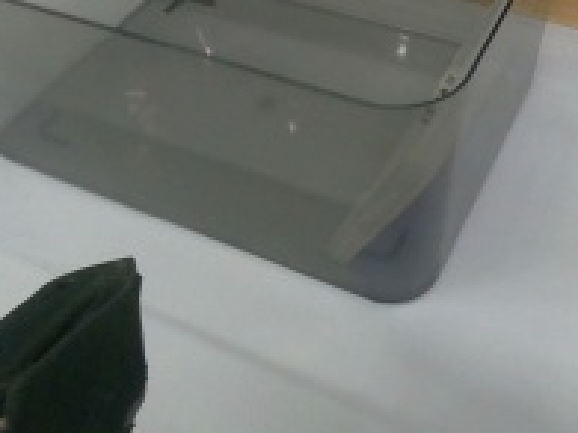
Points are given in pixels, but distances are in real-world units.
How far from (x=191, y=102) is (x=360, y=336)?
10.2 cm

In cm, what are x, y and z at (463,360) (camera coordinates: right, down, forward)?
(6.3, 5.2, 22.4)

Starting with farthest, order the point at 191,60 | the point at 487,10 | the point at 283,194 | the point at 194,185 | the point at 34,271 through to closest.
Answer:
the point at 487,10 → the point at 34,271 → the point at 194,185 → the point at 283,194 → the point at 191,60

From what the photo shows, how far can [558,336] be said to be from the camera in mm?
226

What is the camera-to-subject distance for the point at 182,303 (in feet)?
0.835

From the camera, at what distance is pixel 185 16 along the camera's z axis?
38.2 cm

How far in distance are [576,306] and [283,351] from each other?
11.2 centimetres

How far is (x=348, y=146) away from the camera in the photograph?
187 millimetres

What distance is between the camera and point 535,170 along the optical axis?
27.9 cm

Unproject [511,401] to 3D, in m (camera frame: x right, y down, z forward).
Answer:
(0.077, 0.064, 0.212)

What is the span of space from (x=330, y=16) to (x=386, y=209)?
0.202m

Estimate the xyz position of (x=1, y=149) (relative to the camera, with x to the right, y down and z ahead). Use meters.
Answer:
(-0.131, -0.030, 0.311)

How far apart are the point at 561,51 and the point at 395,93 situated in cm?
9.3

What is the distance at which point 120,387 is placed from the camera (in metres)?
0.082

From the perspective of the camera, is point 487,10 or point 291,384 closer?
point 291,384

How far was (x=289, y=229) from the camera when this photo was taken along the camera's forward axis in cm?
23.6

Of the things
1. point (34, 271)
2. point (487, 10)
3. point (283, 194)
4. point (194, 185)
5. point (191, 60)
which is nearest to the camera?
point (191, 60)

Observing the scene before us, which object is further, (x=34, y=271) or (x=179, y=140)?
(x=34, y=271)

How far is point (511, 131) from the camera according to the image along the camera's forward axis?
0.296m

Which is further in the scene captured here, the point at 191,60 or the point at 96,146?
the point at 96,146

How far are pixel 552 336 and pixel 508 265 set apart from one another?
35mm

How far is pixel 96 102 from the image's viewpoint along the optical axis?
239 mm

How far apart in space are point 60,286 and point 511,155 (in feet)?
0.798
